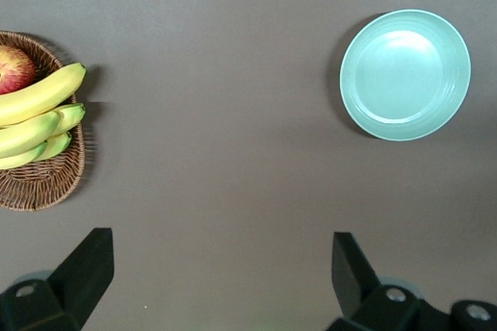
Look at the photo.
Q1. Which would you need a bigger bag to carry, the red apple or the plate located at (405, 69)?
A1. The plate

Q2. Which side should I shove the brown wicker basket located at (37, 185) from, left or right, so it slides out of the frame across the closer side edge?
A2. Right

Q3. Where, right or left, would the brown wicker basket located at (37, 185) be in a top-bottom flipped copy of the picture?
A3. Left

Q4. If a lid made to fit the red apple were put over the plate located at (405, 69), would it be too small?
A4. Yes

